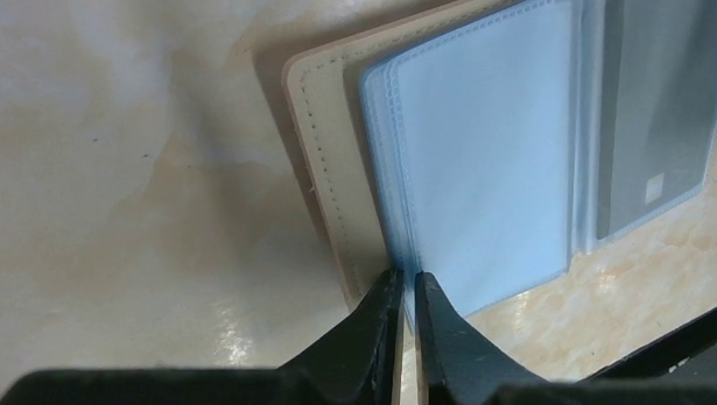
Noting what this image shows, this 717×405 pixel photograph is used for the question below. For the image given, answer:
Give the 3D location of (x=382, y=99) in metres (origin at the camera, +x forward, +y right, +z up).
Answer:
(0.118, 0.006, 0.024)

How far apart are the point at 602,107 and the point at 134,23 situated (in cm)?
12.6

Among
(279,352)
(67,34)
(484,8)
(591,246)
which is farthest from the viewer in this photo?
(591,246)

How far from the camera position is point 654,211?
7.25 inches

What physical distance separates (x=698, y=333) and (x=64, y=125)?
0.326 metres

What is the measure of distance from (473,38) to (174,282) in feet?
0.304

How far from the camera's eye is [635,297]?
0.220 metres

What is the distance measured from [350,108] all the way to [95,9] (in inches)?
2.08

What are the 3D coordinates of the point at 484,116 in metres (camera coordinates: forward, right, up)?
(0.132, 0.033, 0.023)

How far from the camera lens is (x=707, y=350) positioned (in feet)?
0.925

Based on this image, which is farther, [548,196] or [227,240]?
[548,196]

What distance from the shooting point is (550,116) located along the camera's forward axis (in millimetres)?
141

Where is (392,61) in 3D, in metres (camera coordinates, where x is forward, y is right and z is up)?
(0.115, 0.008, 0.032)

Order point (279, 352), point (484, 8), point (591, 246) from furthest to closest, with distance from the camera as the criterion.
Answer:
point (591, 246) > point (279, 352) > point (484, 8)

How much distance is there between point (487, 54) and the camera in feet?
0.408

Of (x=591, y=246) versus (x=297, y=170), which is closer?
(x=297, y=170)

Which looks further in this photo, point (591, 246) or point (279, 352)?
point (591, 246)

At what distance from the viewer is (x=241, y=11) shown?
0.341ft

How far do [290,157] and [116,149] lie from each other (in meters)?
0.036

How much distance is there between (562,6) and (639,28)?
3.2 cm

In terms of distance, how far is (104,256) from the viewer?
0.115 m

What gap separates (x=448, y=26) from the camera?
120mm

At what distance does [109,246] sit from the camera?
0.114 meters
